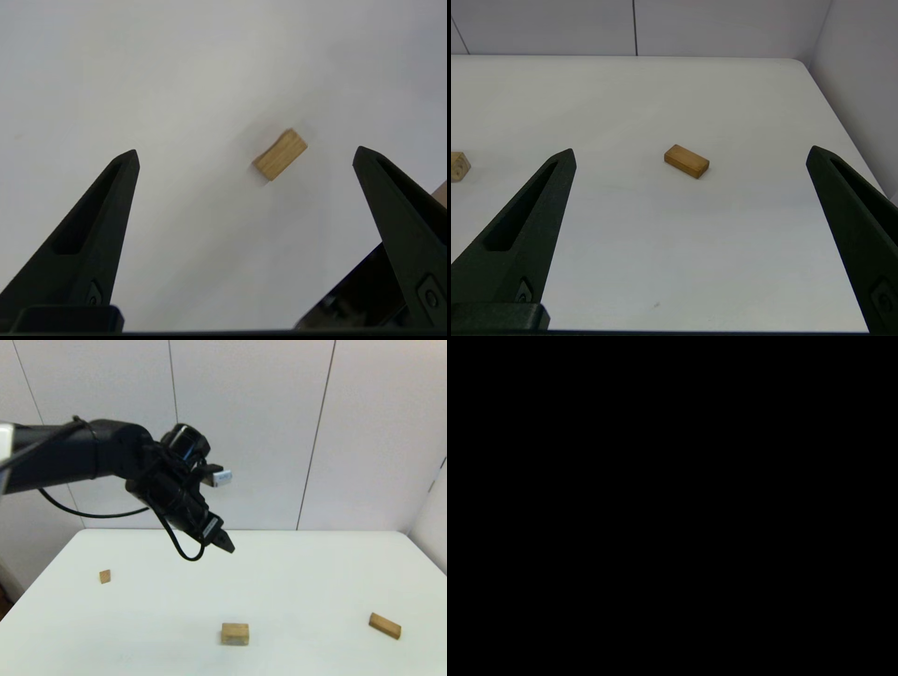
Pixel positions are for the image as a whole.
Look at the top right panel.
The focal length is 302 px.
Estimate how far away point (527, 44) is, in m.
0.698
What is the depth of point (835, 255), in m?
0.336
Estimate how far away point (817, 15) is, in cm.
63.8
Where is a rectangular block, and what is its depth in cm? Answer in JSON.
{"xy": [686, 161], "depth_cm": 42.3}
